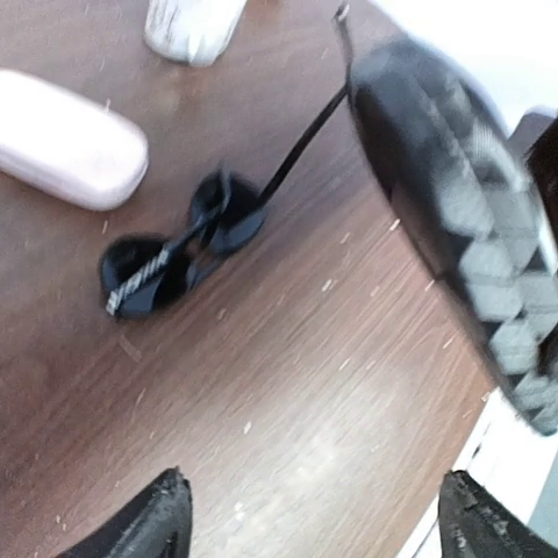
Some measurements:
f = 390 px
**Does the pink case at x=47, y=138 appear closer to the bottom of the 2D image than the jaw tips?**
no

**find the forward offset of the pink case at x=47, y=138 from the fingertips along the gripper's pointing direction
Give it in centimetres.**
15.4 cm

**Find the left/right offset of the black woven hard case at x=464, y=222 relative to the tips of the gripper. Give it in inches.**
1.1 in right

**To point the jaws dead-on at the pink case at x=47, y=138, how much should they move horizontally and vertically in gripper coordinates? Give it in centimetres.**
17.0 cm left and 9.3 cm up

